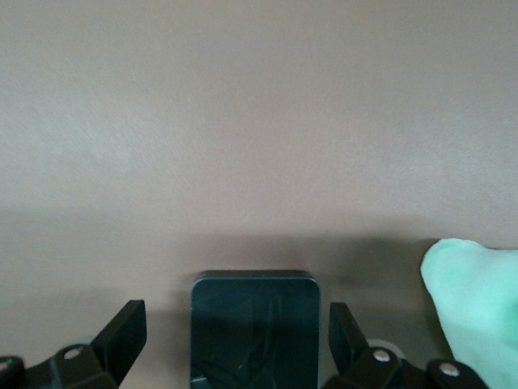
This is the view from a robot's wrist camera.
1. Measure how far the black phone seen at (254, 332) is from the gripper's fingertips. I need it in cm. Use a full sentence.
The distance from the fingertips to the black phone seen at (254, 332) is 2.1 centimeters.
